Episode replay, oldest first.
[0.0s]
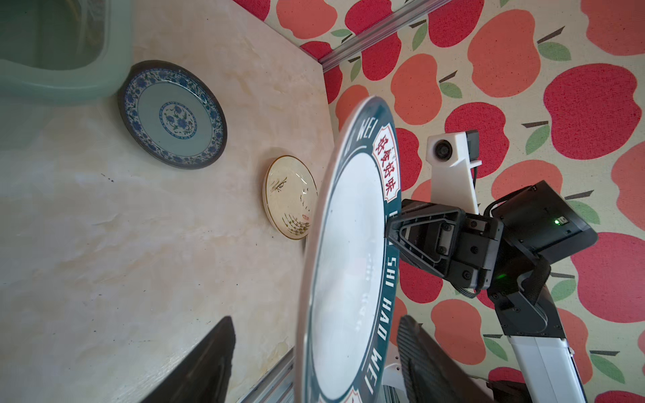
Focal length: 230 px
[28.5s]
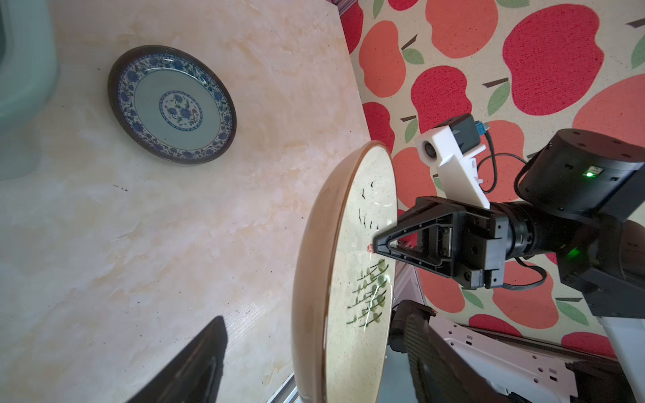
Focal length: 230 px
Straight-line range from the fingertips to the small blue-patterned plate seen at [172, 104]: 341 mm.
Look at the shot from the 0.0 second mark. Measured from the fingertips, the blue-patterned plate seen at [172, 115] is 371 mm away.
